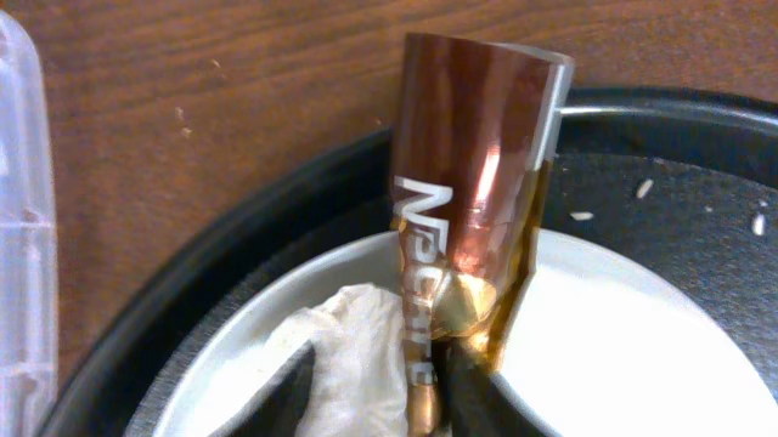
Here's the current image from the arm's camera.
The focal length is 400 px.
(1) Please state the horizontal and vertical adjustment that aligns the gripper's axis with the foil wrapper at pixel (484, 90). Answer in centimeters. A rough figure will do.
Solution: 2 centimeters right, then 6 centimeters up
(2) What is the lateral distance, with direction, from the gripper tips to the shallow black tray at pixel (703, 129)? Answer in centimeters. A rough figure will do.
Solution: 9 centimeters right
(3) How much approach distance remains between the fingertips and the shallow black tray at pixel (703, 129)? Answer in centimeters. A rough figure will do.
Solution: 4 centimeters
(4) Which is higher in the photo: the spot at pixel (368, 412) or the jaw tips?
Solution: the jaw tips
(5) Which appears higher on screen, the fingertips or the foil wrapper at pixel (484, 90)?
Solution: the foil wrapper at pixel (484, 90)
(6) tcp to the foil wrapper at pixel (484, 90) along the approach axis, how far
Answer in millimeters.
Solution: 11 millimeters
